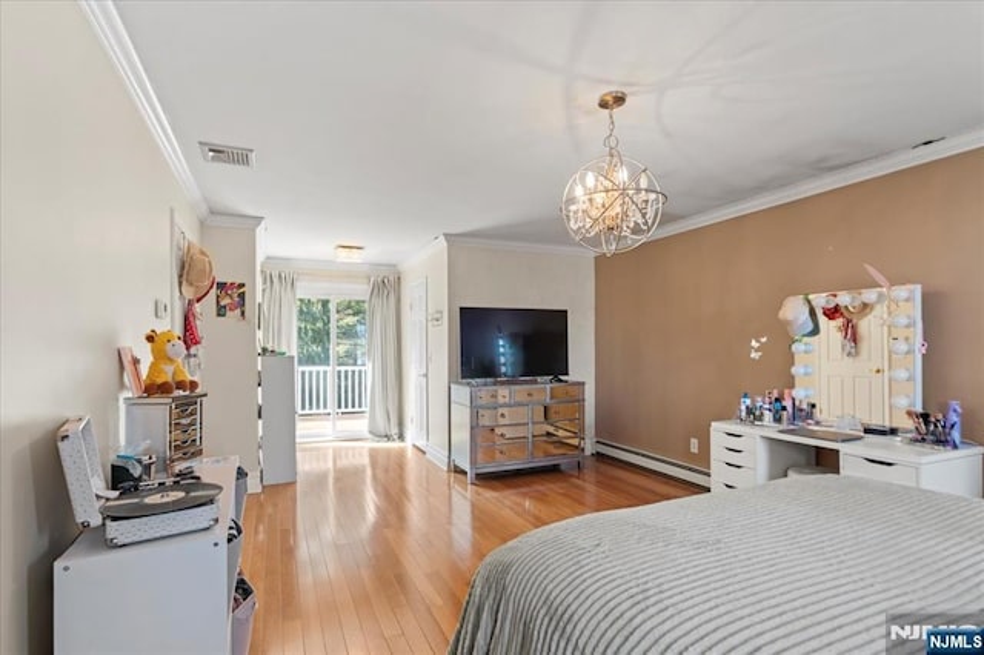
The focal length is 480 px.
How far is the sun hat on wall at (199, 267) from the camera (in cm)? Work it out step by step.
Edge pixels: (195, 242), (190, 300)
Physical span ≈ 36.0 cm
Span in pixels = √((195 - 190)² + (300 - 242)²) = 58 px
Depth = focal length × physical span / span in pixels = 480 × 36.0 / 58 = 297.9 cm
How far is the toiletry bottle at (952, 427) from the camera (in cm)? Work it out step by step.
Edge pixels: (954, 400), (954, 448)
Physical span ≈ 24.7 cm
Span in pixels = 448 - 400 = 48 px
Depth = focal length × physical span / span in pixels = 480 × 24.7 / 48 = 247.0 cm
